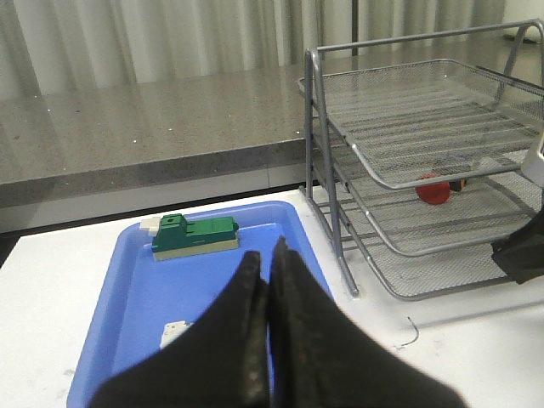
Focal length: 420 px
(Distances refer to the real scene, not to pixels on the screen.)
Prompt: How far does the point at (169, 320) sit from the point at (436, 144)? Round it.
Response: around 37 cm

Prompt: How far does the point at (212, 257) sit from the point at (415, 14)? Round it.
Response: around 112 cm

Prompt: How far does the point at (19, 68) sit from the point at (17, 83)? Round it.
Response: around 4 cm

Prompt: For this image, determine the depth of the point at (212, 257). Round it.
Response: around 58 cm

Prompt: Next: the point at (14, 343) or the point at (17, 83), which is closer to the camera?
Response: the point at (14, 343)

